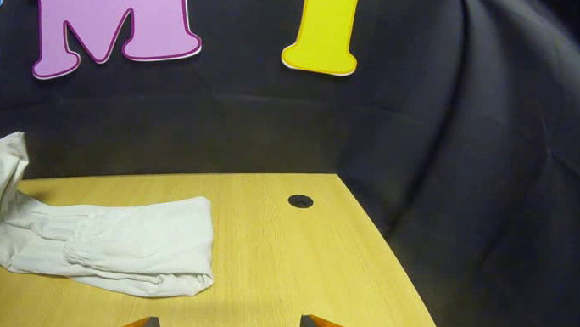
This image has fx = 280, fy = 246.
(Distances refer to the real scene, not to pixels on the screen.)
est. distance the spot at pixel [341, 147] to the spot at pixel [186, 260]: 493 millimeters
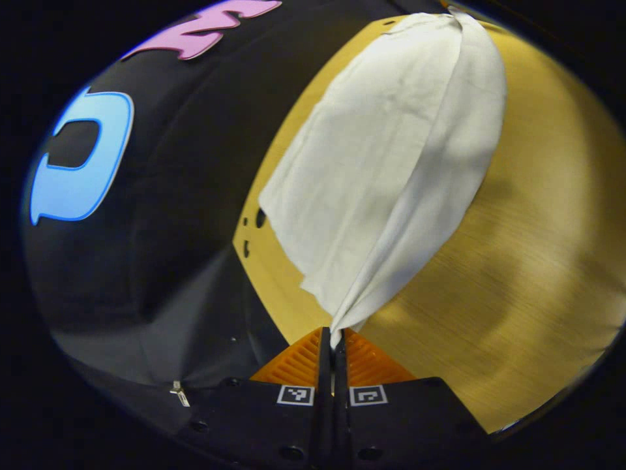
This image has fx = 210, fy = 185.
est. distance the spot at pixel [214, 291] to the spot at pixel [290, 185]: 405 millimeters
